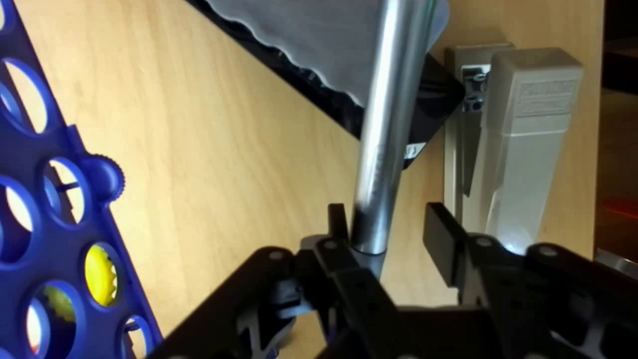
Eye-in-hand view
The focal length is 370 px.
- what depth is the wooden table at 224,164 at
Answer in cm. Number only.
= 20.7
- In this image, is the point at 142,190 over 44 cm away from the camera?
= No
- Does the blue board at 55,206 lie beyond 8 cm of the camera?
= Yes
- Depth estimate for the black block at 309,40, please. Answer in cm. Number only.
= 15.6
- What is the true 3D distance from the grey stapler at 529,145 to the wooden table at 224,164? Answer in cm. Number only.
= 15.5
- From where the camera stands, is the point at 291,201 or the grey stapler at 529,145 closer?
= grey stapler at 529,145
